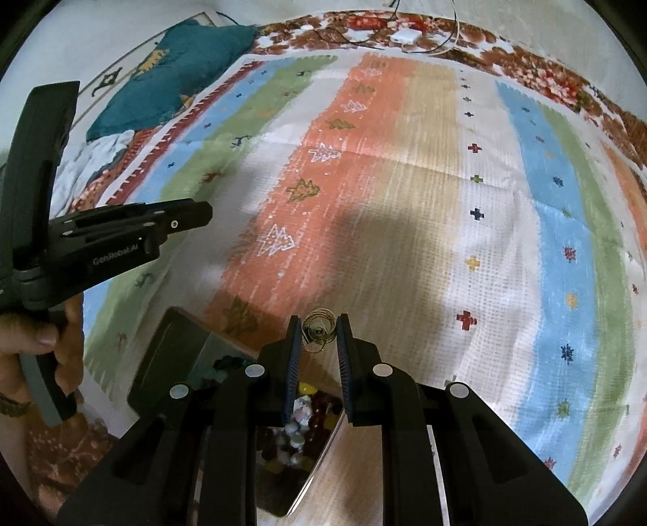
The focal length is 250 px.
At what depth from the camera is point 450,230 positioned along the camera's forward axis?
22.2 centimetres

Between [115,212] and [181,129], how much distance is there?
399 millimetres

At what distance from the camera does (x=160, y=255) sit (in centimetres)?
26.0

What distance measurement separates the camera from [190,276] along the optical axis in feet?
0.792

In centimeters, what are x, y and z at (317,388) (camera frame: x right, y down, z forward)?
(-0.4, 9.2, 16.9)

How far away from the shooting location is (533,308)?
0.557 ft

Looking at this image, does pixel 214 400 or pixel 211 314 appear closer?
pixel 214 400

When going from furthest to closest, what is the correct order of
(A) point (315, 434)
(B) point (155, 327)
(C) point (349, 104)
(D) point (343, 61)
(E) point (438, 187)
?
1. (D) point (343, 61)
2. (C) point (349, 104)
3. (E) point (438, 187)
4. (B) point (155, 327)
5. (A) point (315, 434)

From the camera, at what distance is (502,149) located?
26.0 cm

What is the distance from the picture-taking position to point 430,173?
0.257 metres

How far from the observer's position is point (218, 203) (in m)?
0.284

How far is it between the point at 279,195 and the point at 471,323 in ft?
0.782

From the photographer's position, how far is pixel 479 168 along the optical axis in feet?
0.820

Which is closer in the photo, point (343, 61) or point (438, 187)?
point (438, 187)

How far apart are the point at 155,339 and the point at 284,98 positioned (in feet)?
1.429

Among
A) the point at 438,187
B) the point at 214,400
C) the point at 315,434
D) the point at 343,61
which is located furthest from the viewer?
the point at 343,61

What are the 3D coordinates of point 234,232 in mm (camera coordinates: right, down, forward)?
(-96, -36, 259)

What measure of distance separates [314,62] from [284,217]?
48.1 cm

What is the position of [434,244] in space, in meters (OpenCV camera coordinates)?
(0.106, -0.020, 0.220)

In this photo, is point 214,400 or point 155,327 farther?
point 155,327

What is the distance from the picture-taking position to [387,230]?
23.3 centimetres

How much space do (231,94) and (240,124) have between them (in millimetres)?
187

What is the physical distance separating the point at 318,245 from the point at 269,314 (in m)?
0.078
